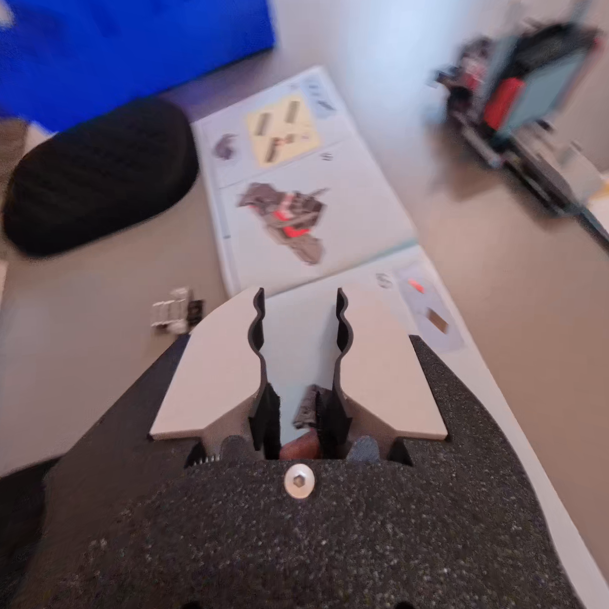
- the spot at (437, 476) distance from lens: 5.5 centimeters
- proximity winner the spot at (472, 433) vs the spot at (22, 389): The spot at (472, 433)
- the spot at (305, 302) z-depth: 16.3 centimeters
